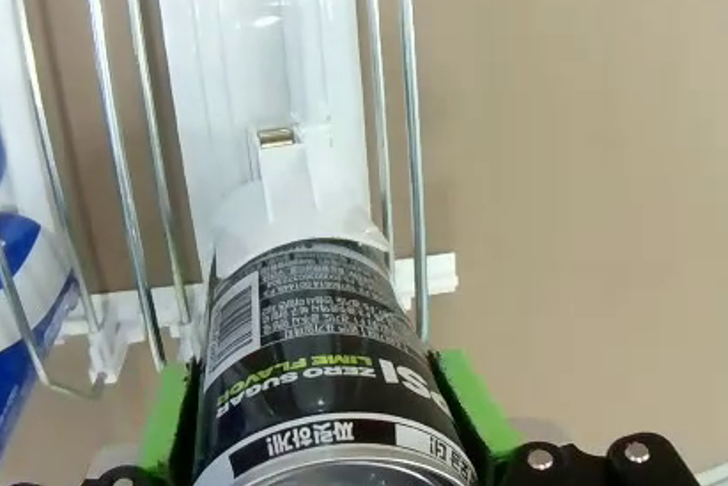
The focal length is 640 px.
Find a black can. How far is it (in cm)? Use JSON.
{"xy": [317, 337], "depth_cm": 12.2}
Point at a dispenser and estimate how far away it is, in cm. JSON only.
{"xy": [257, 16], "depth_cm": 20.7}
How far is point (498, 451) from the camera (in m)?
0.107
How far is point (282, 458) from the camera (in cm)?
9.6
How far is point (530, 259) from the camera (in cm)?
25.2
